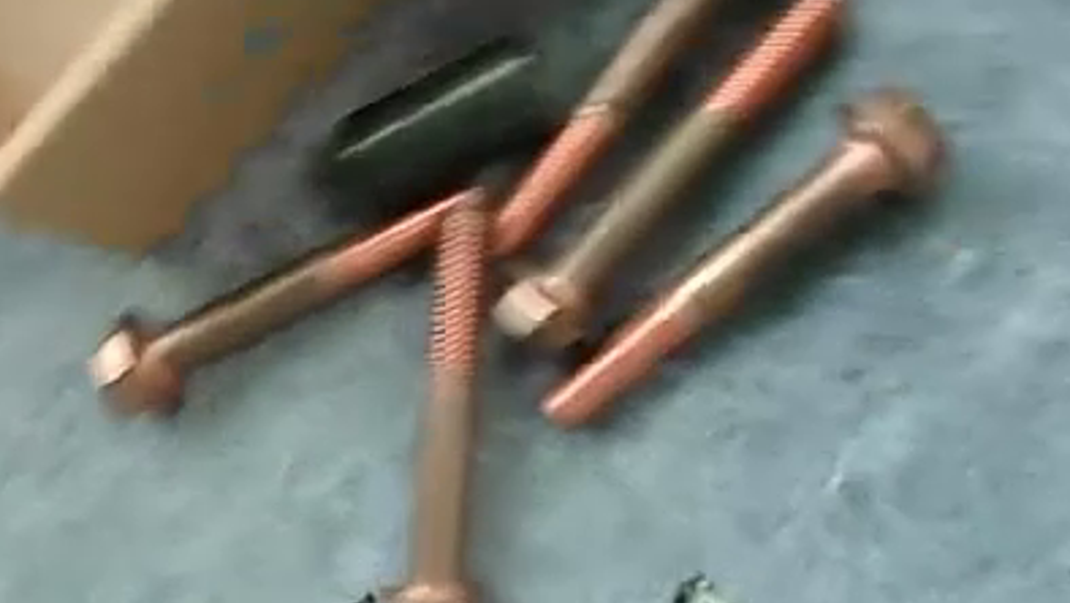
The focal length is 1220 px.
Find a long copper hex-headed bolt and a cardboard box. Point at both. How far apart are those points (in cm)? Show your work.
Long copper hex-headed bolt: pixel (544, 308), depth ≈ 20.0 cm
Cardboard box: pixel (74, 1), depth ≈ 23.9 cm
Offset across the image ≈ 10.9 cm
Depth offset = 23.9 - 20.0 = 3.9 cm
Straight-line distance = √(offset across the image² + depth offset²) = √(10.9² + 3.9²) = 11.6 cm
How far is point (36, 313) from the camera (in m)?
0.243
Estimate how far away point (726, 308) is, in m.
0.203
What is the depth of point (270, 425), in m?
0.230
